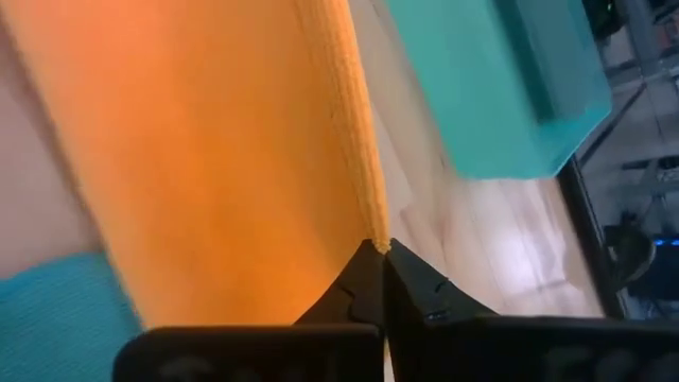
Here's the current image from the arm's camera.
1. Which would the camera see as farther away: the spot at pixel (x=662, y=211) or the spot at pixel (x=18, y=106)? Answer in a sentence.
Between the spot at pixel (x=662, y=211) and the spot at pixel (x=18, y=106), the one lying at greater depth is the spot at pixel (x=662, y=211).
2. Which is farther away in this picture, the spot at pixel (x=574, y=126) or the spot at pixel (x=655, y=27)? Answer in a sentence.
Measured from the camera, the farther of the spot at pixel (x=574, y=126) and the spot at pixel (x=655, y=27) is the spot at pixel (x=655, y=27).
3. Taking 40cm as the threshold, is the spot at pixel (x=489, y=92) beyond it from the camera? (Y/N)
N
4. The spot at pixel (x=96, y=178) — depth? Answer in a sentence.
The camera is separated from the spot at pixel (x=96, y=178) by 13.6cm.
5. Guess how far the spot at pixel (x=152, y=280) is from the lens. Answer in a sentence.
Along the camera's viewing axis, the spot at pixel (x=152, y=280) is 14.1cm out.
